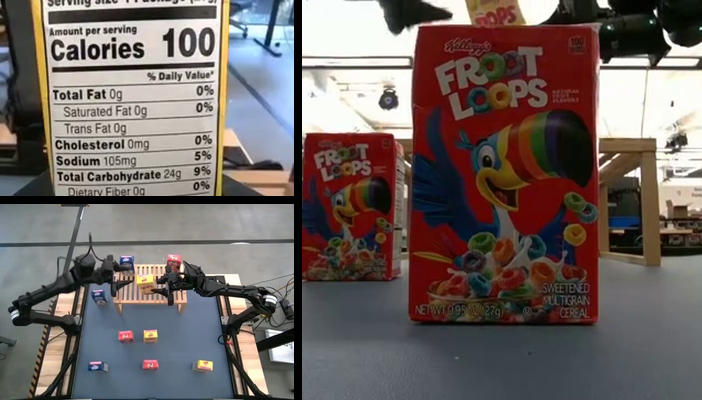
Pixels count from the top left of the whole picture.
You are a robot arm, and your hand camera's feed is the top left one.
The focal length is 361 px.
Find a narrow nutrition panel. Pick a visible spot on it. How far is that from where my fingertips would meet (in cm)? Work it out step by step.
Where the fingertips would meet: pixel (138, 183), depth ≈ 10.9 cm
Narrow nutrition panel: pixel (128, 114), depth ≈ 7.7 cm
Forward = object depth − fingertip depth = 7.7 − 10.9 = -3.2 cm
Right of the fingertips ≈ -0.5 cm
Down from the fingertips ≈ -2.0 cm
Straight-line distance = √(forward² + right² + down²) = √((-3.2)² + (-0.5)² + (-2.0)²) = 3.8 cm
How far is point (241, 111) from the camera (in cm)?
277.5
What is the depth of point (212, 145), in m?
0.078
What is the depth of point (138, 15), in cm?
7.1
